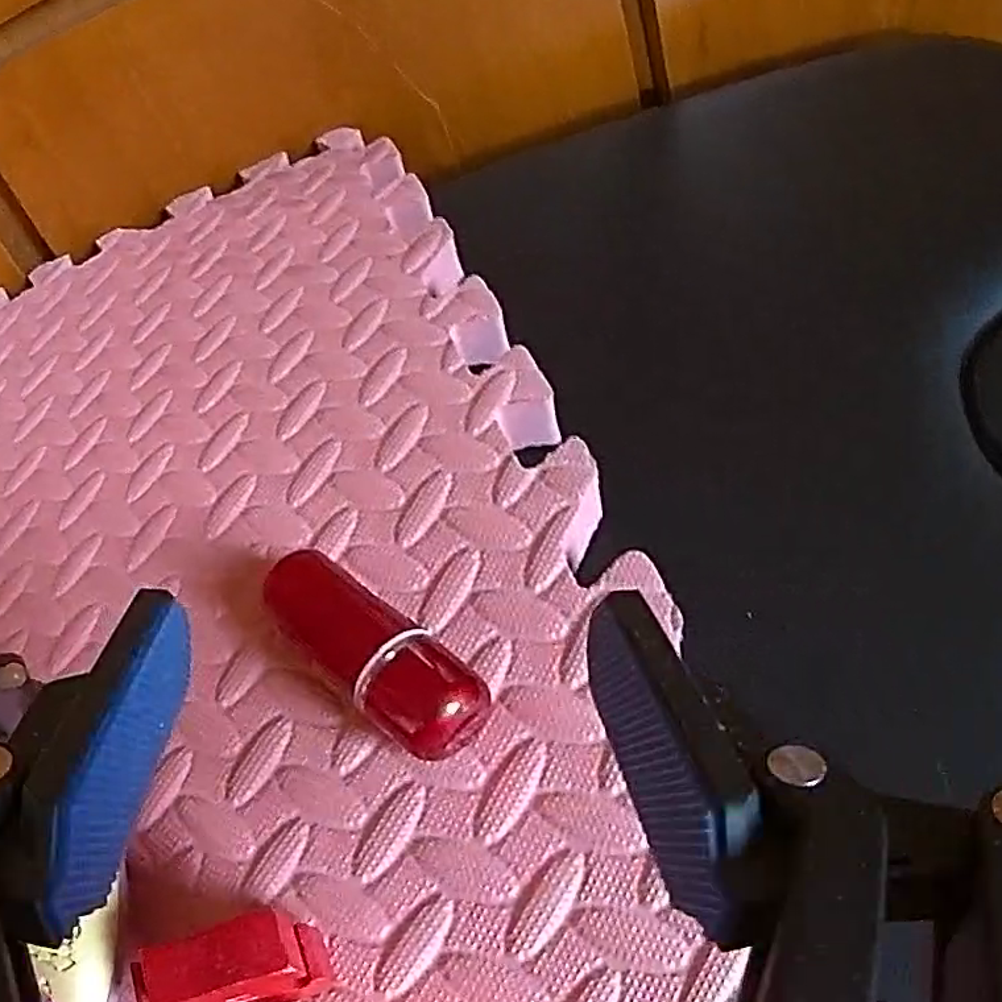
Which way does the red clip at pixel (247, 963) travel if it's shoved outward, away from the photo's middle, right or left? left
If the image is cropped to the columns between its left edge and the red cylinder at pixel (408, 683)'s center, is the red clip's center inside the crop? yes
